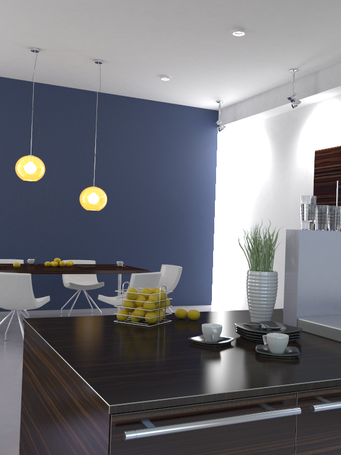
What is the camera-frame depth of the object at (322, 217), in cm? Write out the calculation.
Opposite edges: (322, 204), (321, 230)
True size parallel to the image plane ≈ 12.0 cm
Apparent size = √((322 - 321)² + (230 - 204)²) = 26 px
Focal length ≈ 530 px
Depth = focal length × true size / apparent size = 530 × 12.0 / 26 = 244.6 cm
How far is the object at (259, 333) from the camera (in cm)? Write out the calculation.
Opposite edges: (235, 331), (301, 333)
True size parallel to the image plane ≈ 26.3 cm
Apparent size = √((301 - 235)² + (333 - 331)²) = 66 px
Depth = focal length × true size / apparent size = 530 × 26.3 / 66 = 211.2 cm
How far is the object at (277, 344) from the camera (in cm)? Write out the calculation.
Opposite edges: (255, 348), (299, 351)
True size parallel to the image plane ≈ 15.4 cm
Apparent size = √((299 - 255)² + (351 - 348)²) = 44 px
Depth = focal length × true size / apparent size = 530 × 15.4 / 44 = 185.5 cm
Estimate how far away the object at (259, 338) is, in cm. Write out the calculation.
Opposite edges: (237, 333), (301, 334)
True size parallel to the image plane ≈ 25.9 cm
Apparent size = √((301 - 237)² + (334 - 333)²) = 64 px
Depth = focal length × true size / apparent size = 530 × 25.9 / 64 = 214.5 cm
